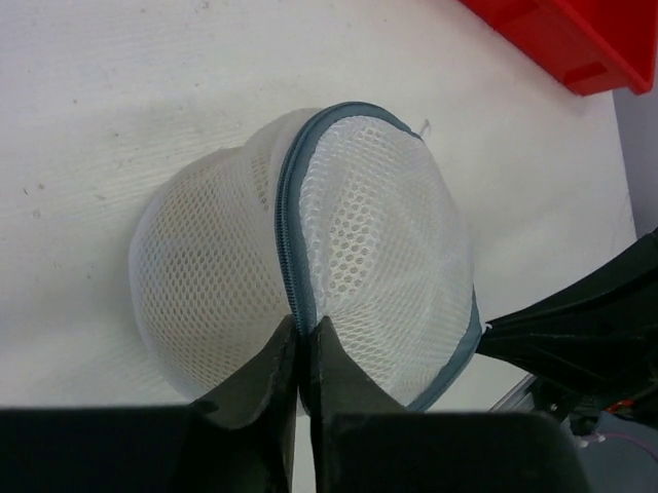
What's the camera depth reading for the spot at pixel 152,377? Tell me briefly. Around 10.3 in.
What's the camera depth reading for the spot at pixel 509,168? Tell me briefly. Around 18.1 in.
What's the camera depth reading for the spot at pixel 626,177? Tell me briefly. Around 24.4 in.
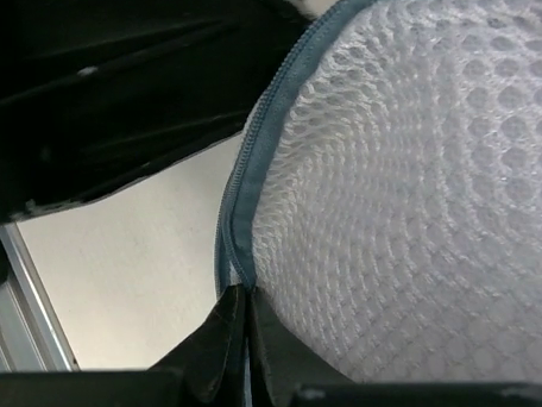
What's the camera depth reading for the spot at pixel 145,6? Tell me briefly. Around 3.4 in.
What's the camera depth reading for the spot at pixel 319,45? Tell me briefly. Around 4.3 in.
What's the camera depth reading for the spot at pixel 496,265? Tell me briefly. Around 3.7 in.
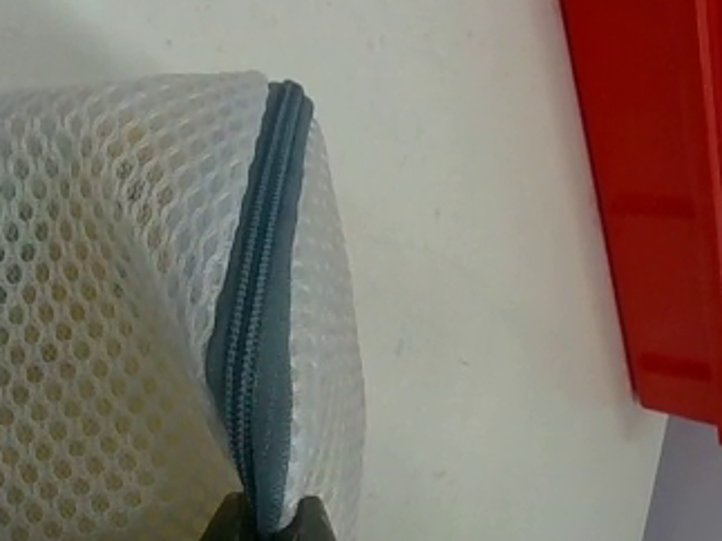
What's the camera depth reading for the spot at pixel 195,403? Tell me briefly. Around 5.6 in.
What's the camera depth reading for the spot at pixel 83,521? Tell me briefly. Around 5.6 in.
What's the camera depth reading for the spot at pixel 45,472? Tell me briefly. Around 5.6 in.
